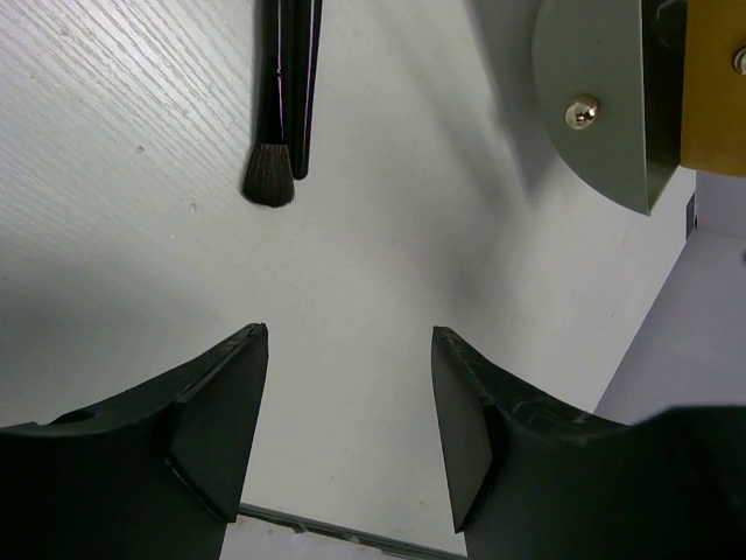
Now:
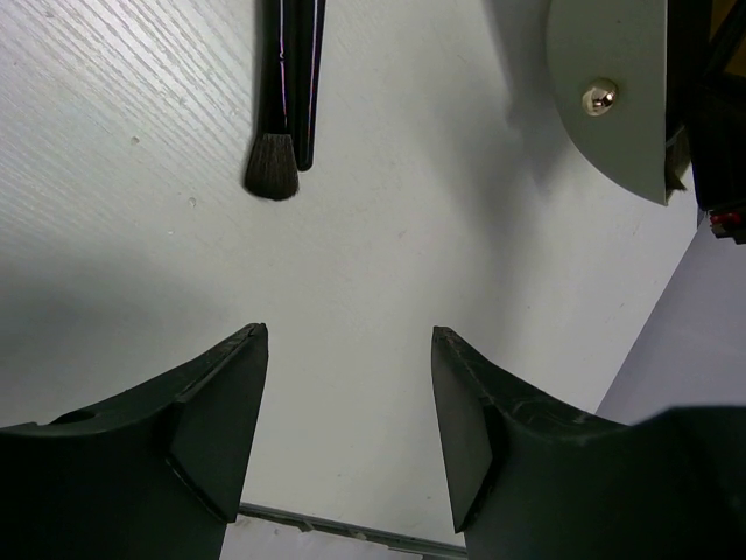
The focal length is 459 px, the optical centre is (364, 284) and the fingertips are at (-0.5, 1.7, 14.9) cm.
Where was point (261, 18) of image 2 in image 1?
[260, 36]
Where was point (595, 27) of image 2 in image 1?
[576, 46]
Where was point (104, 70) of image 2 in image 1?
[113, 84]
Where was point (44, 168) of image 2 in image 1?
[56, 174]
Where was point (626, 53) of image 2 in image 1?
[606, 70]
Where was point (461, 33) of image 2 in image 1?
[450, 50]
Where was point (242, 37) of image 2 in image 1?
[242, 54]
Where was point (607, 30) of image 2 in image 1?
[588, 49]
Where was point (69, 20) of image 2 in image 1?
[82, 38]
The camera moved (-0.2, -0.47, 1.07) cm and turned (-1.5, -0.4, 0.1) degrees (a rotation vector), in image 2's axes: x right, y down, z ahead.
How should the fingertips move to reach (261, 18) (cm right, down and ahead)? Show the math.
In image 1: (260, 36)
Lens distortion: small
Corrected for the turn = (260, 36) rotated by (1.5, 0.4, -0.1) degrees = (261, 21)
Parallax in y = 21 - 18 = 3 px, too small to triangulate
Depth by eye ≈ 20.0 cm
Right of the camera = (x - centre x) × depth / focal length = (261 - 364) × 20.0 / 459 = -4.5 cm
Down from the camera = (y - centre y) × depth / focal length = (18 - 284) × 20.0 / 459 = -11.6 cm
Offset = (right, down, depth) - fingertips = (-4.5, -11.6, 20.0) - (-0.5, 1.7, 14.9) = (-4.0, -13.3, 5.1) cm
Between the fingers? no
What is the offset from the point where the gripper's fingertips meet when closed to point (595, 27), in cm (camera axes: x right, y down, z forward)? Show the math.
In image 1: (576, 46)
Lens distortion: small
Corrected for the turn = (576, 46) rotated by (1.5, 0.4, -0.1) degrees = (583, 29)
Parallax in x = 583 - 595 = -12 px
Pixels from centre = 583 - 364 = 219 px
Depth = (focal length × move right - pixels from centre × move ahead) / parallax = (459 × (-0.2) - 219 × 1.07) / (-12) = (-91.8 - 234.33) / (-12) = -326.13 / (-12) = 27.2 cm
Right of the camera ≈ 13.9 cm
Down from the camera ≈ -15.4 cm
Offset = (right, down, depth) - fingertips = (13.9, -15.4, 27.2) - (-0.5, 1.7, 14.9) = (14.4, -17.1, 12.3) cm
Between the fingers? no
